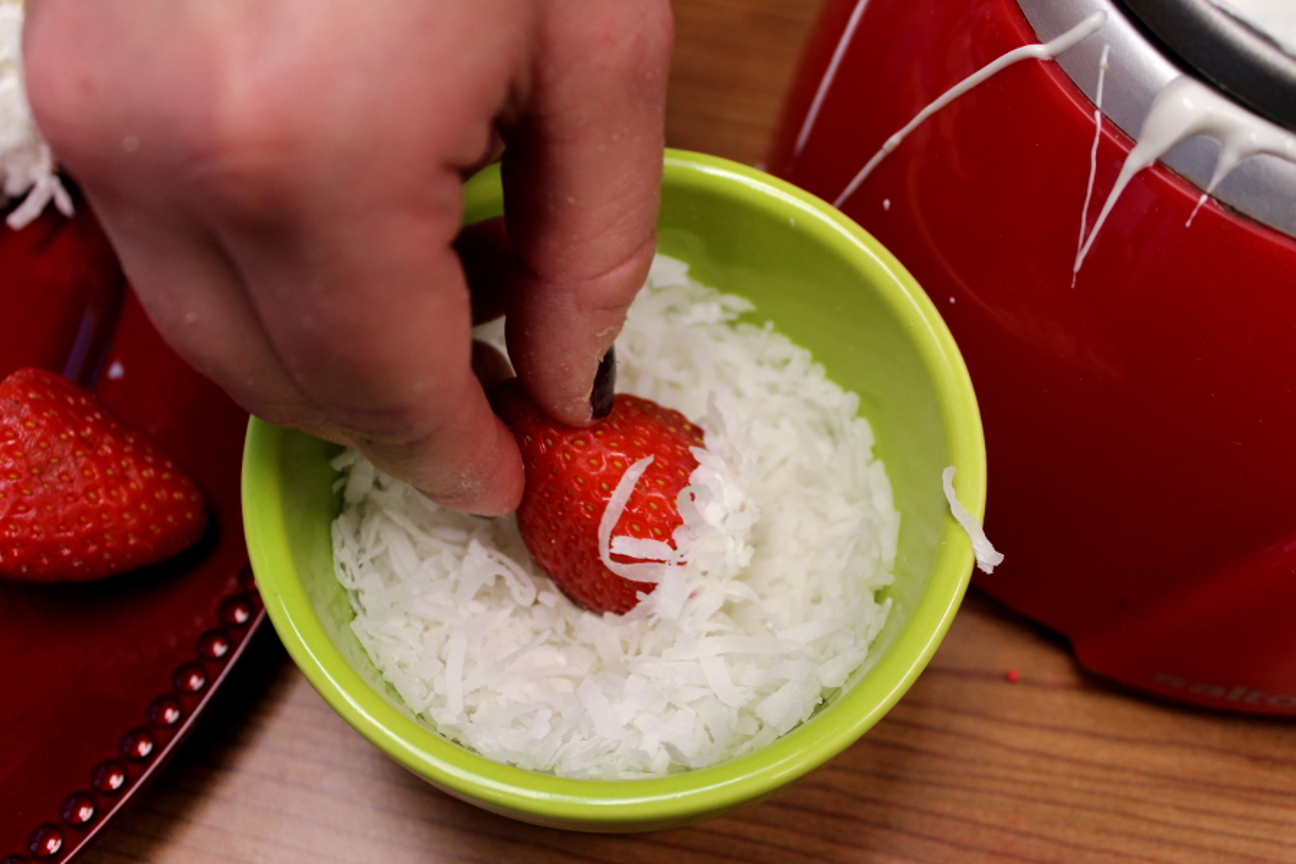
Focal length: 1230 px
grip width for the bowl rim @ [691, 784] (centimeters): 9.8
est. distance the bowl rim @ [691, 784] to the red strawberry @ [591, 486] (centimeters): 5.0
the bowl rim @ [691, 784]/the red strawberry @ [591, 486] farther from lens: red strawberry
